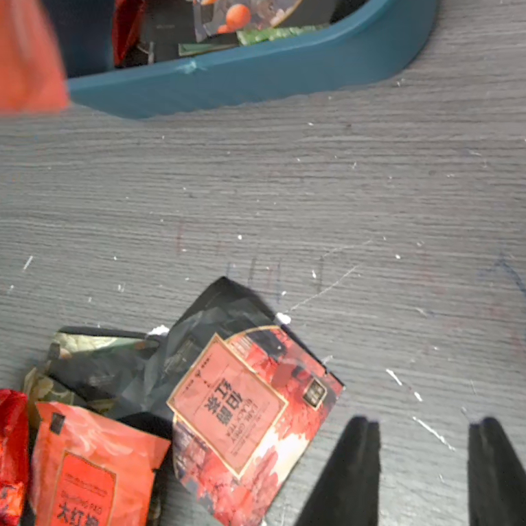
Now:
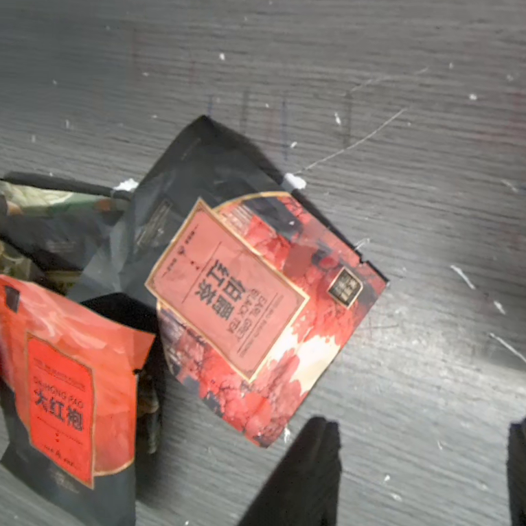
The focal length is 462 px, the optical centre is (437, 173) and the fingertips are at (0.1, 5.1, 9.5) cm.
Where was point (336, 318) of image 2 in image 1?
[306, 418]
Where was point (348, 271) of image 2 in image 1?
[317, 380]
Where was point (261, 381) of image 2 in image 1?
[247, 476]
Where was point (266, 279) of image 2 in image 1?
[258, 391]
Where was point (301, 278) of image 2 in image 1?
[283, 388]
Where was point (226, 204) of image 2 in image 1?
[234, 336]
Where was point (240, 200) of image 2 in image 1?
[244, 333]
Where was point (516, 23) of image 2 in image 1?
[421, 212]
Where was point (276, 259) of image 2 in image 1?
[266, 375]
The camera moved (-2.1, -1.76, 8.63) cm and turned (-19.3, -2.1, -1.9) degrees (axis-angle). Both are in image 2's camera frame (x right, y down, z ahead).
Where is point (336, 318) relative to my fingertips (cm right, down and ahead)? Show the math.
In image 1: (306, 418)
Lens distortion: small, but non-square pixels can throw off triangulation
Estimated depth ~ 15.1 cm
Right of the camera ~ -3.3 cm
Down from the camera ~ 4.4 cm
From the fingertips = (right, down, depth) - fingertips = (-3.3, 4.4, 15.1) - (0.1, 5.1, 9.5) = (-3.4, -0.7, 5.6) cm
Is that point where the fingertips would close? no
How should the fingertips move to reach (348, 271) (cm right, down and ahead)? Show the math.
In image 1: (317, 380)
Lens distortion: small, but non-square pixels can throw off triangulation
Estimated depth ~ 15.0 cm
Right of the camera ~ -2.9 cm
Down from the camera ~ 3.0 cm
From the fingertips = (right, down, depth) - fingertips = (-2.9, 3.0, 15.0) - (0.1, 5.1, 9.5) = (-3.0, -2.1, 5.5) cm
Is that point where the fingertips would close? no
